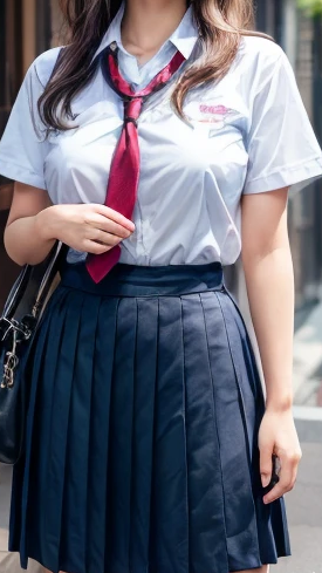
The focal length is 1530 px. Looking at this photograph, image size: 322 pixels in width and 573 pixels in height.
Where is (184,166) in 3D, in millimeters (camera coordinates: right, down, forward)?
(42, -213, 2735)

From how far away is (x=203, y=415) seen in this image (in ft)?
9.25

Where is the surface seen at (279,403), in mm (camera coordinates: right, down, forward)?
(220, 218, 2846)

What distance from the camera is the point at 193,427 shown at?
2819 mm

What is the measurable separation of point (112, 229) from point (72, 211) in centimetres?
9

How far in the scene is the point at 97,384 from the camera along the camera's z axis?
2.83m

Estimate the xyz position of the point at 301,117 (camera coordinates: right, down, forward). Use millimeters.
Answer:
(263, -316, 2873)

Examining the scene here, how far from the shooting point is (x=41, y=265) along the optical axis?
10.0ft

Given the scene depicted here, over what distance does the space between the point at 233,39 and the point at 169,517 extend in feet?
2.91

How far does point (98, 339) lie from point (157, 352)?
0.11 m

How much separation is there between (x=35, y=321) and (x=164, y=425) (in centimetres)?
34

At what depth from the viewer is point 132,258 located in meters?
2.82

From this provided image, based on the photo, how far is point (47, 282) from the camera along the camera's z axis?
2963 mm

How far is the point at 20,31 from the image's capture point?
762 cm

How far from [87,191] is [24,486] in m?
0.58

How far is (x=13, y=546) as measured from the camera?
2.95 metres

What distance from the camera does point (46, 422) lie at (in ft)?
9.43

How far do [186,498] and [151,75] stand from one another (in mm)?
789
